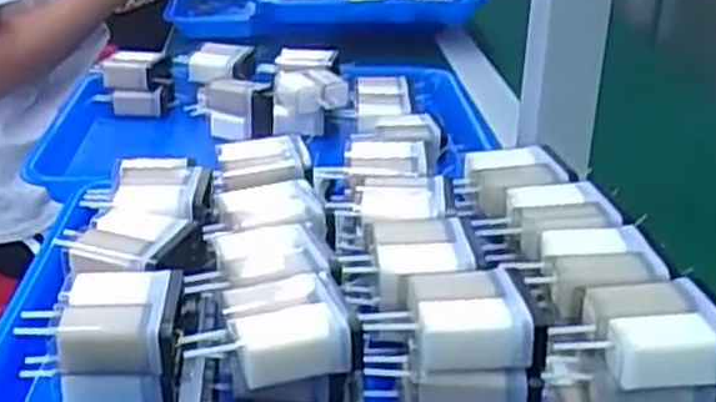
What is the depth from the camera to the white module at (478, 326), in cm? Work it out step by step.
Edges: (413, 319), (534, 320)
Real size across the view ≈ 4.9 cm
Size in the image = sqrt((534 - 413)^2 + (320 - 319)^2) = 121 px
Focal length ≈ 890 px
Distance = focal length * real size / size in the image = 890 * 4.9 / 121 = 36.0 cm
